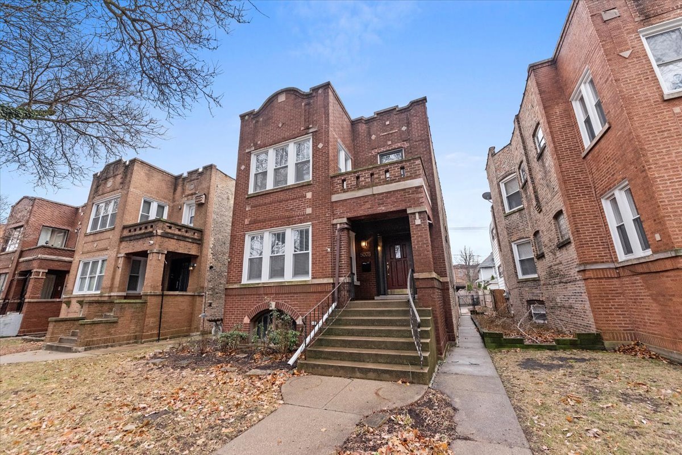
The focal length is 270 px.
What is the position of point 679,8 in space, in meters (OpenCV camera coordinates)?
(8.19, -5.31, 6.63)

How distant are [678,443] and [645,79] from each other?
25.8 ft

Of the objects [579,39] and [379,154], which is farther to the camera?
[379,154]

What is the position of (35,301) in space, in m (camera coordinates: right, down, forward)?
(-18.58, 4.53, 16.67)

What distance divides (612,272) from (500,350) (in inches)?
141

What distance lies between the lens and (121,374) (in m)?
6.89

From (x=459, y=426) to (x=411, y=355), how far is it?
207 centimetres

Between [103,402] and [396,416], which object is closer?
[396,416]

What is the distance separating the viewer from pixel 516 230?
14.0 m

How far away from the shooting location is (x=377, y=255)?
10.7m

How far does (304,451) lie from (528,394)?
150 inches

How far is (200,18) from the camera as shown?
5008 millimetres

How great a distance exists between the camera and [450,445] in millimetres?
3154

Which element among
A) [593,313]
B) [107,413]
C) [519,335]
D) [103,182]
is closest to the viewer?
[107,413]

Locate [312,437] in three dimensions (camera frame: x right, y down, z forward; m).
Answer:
(-0.36, 2.60, 3.39)

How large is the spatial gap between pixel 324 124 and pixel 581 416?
10.0 m

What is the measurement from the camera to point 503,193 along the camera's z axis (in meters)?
14.9

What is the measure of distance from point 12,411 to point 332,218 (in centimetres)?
802

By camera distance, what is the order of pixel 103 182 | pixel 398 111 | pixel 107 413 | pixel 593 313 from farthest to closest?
pixel 103 182 > pixel 398 111 > pixel 593 313 > pixel 107 413

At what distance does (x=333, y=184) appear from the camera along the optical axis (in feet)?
31.7

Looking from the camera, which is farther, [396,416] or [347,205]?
[347,205]

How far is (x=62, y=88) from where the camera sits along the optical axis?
594 cm

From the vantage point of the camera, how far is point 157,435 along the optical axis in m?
3.68
